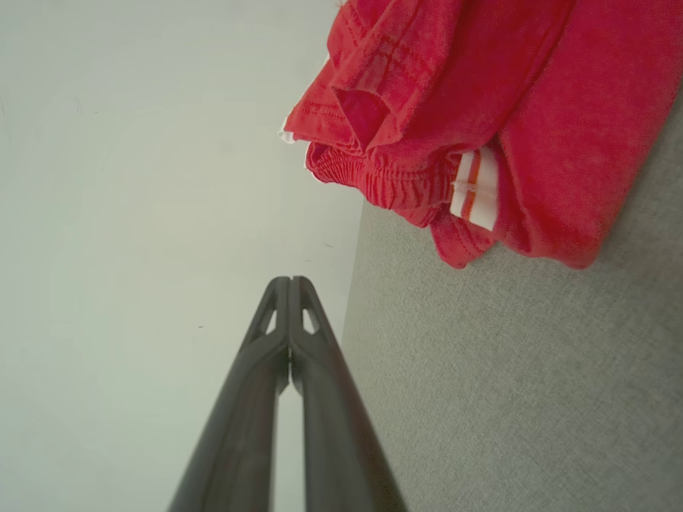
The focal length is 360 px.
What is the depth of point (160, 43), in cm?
47.2
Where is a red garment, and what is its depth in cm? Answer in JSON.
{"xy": [501, 82], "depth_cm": 12.3}
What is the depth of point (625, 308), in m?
0.12
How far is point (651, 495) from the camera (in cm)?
11.2
